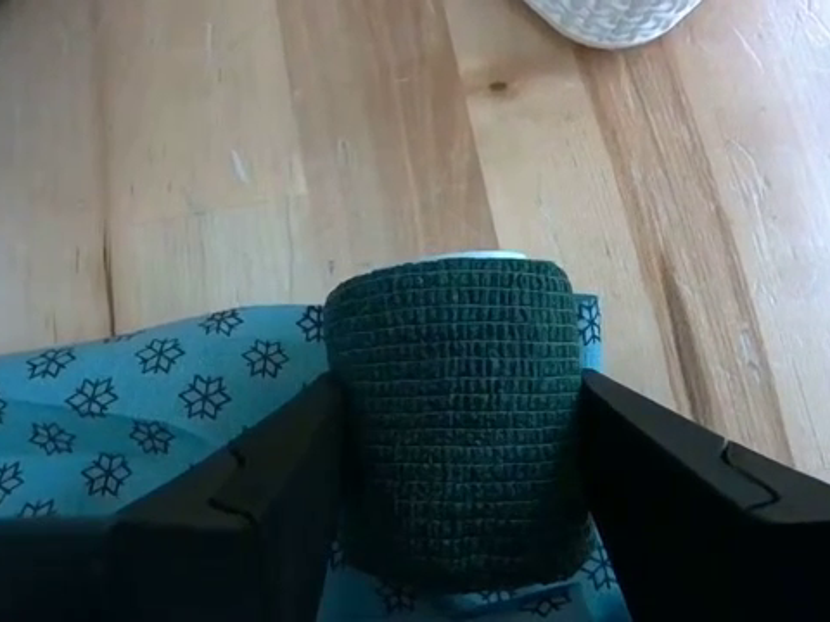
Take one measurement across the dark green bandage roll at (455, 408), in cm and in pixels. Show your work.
Physical size ≈ 5.5 cm
Opposite edges: (448, 257), (465, 590)
Size in pixels = sqrt((465 - 448)^2 + (590 - 257)^2) = 333 px
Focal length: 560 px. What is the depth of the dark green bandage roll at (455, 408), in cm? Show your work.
Depth = focal length * physical size / size in pixels = 560 * 5.5 / 333 = 9.2 cm
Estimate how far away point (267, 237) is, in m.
0.14
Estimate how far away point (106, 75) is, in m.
0.14
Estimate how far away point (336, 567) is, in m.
0.11
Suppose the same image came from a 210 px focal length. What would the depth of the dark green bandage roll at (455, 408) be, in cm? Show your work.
Depth = focal length * physical size / size in pixels = 210 * 5.5 / 333 = 3.5 cm
